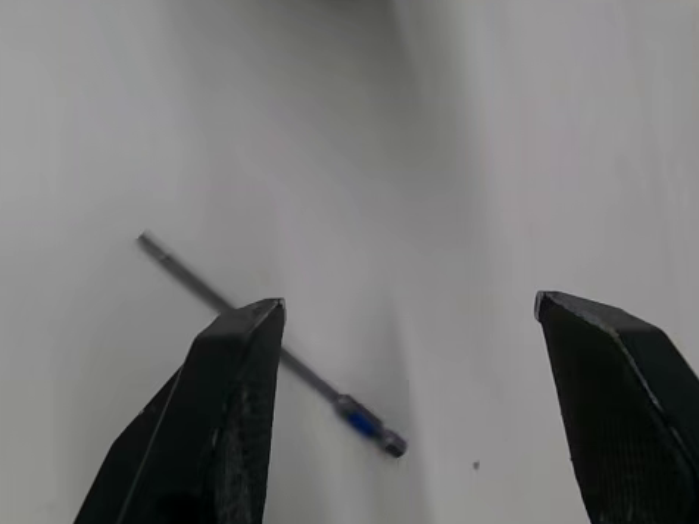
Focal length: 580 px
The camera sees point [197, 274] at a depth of 15.2 centimeters.
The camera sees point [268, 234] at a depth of 16.4 centimeters.
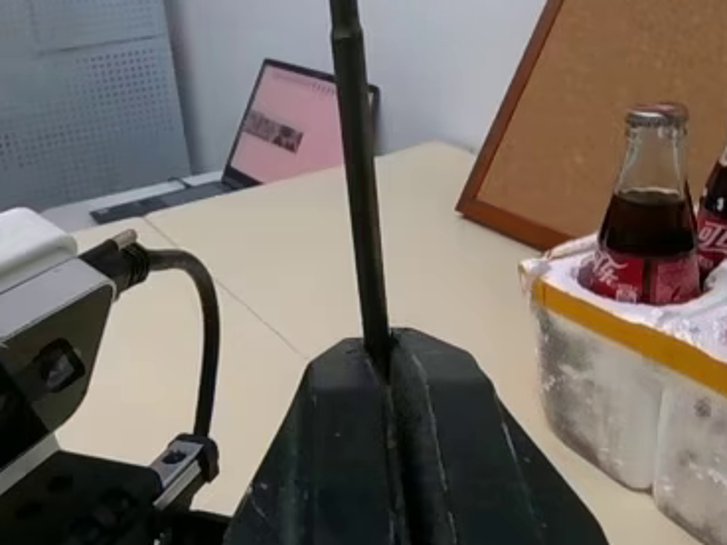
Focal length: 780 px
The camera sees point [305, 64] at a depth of 119.2 centimeters.
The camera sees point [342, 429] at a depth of 7.3 centimeters.
